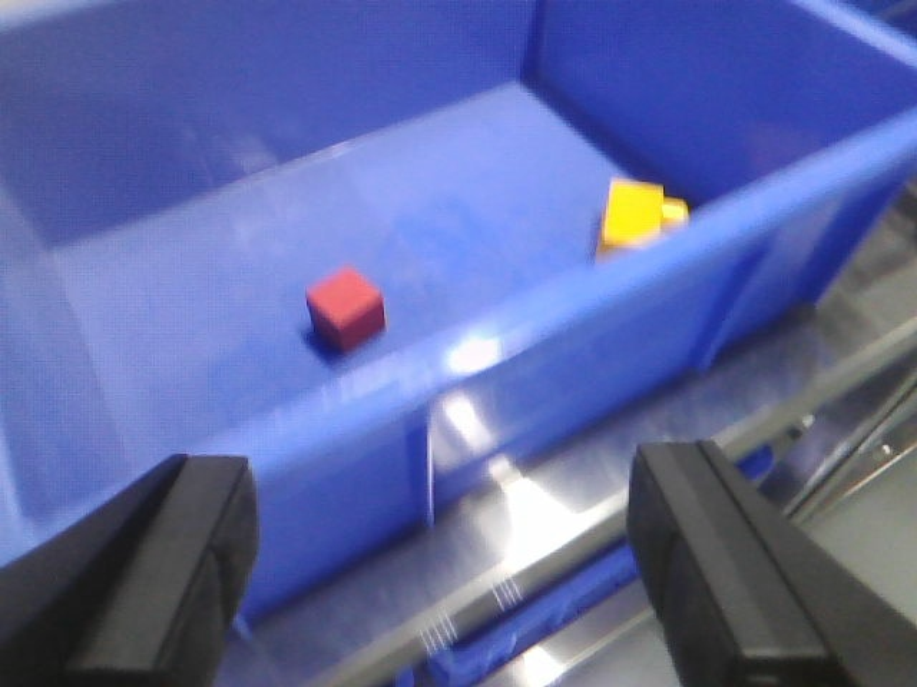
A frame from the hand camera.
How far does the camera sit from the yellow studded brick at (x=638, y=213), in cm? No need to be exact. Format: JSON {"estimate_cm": 47}
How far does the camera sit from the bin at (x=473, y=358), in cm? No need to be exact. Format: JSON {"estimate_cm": 25}
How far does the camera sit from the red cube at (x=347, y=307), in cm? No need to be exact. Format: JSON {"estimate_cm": 43}
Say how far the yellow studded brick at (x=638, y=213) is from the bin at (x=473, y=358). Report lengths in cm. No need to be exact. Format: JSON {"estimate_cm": 26}
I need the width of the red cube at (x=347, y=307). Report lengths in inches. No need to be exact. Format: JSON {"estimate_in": 2}
